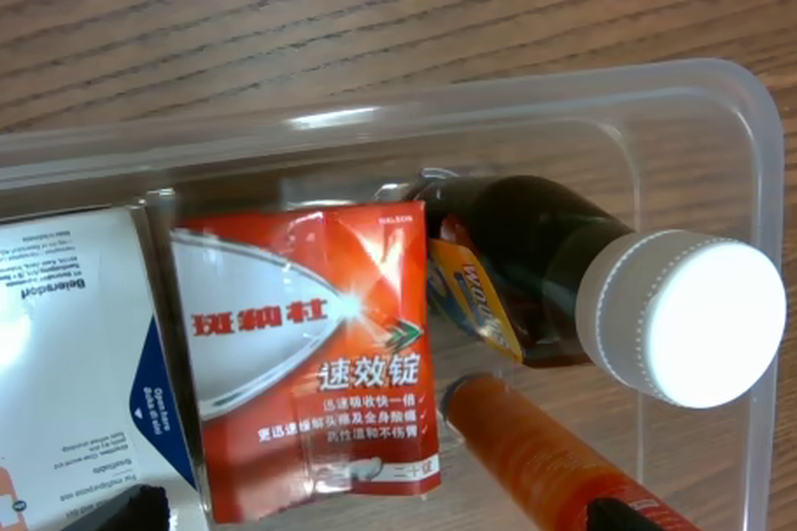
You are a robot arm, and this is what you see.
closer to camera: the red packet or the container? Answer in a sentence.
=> The red packet sits closer.
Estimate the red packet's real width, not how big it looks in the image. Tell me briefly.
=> 2.5 in
